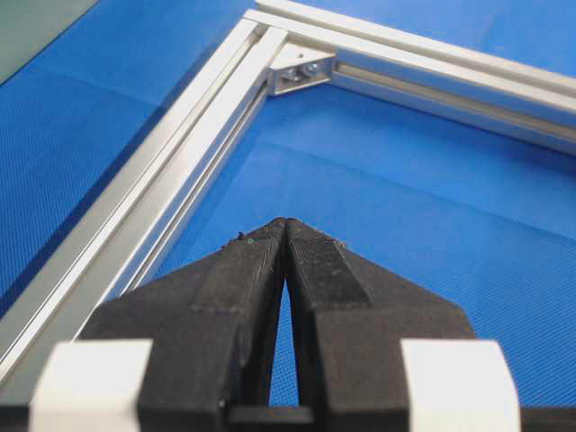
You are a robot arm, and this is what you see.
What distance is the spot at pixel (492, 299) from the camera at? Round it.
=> ~23 centimeters.
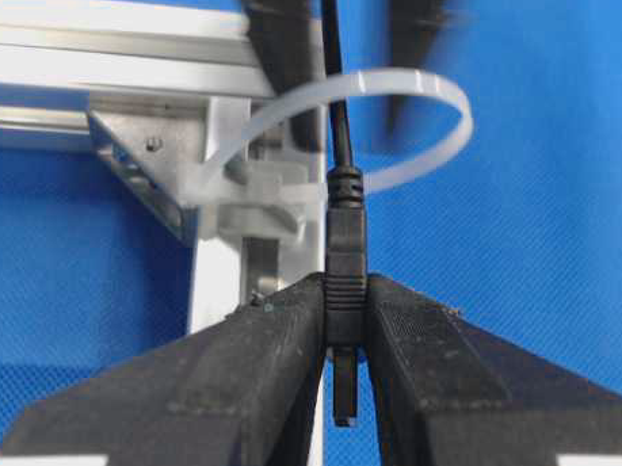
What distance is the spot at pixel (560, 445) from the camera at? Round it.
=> ~7 centimeters.
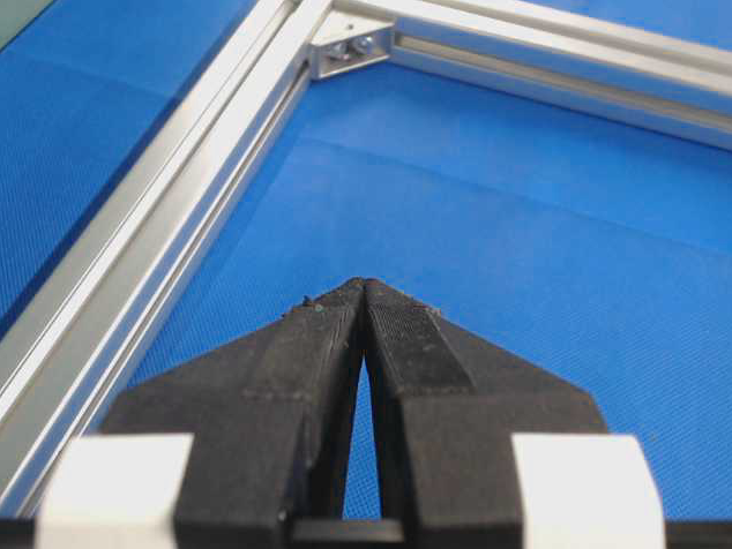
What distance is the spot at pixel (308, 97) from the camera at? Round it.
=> ~30 centimeters.
